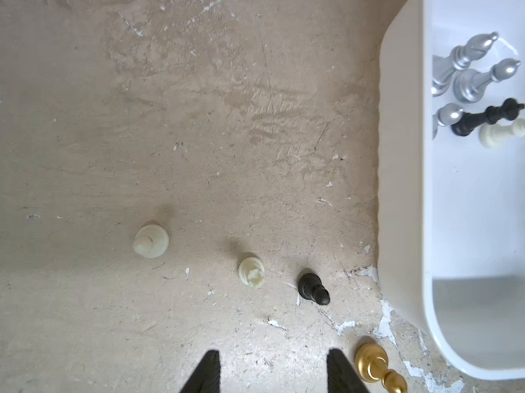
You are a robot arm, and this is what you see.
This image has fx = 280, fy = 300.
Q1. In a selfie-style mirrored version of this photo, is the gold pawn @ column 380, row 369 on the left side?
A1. Yes.

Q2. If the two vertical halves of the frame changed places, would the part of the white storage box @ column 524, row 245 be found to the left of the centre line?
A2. Yes.

